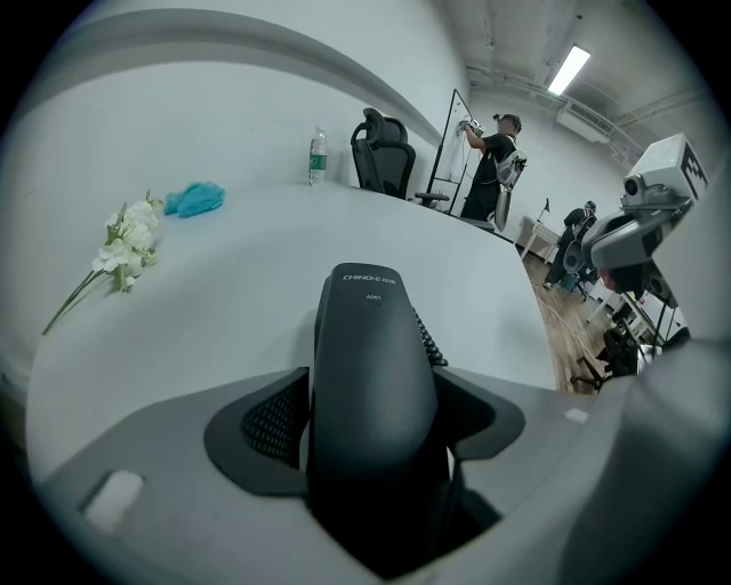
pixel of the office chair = column 383, row 154
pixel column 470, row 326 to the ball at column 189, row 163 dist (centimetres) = not found
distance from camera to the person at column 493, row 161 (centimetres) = 120
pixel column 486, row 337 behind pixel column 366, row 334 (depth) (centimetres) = 7
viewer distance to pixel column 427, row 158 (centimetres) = 217
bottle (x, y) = column 316, row 157
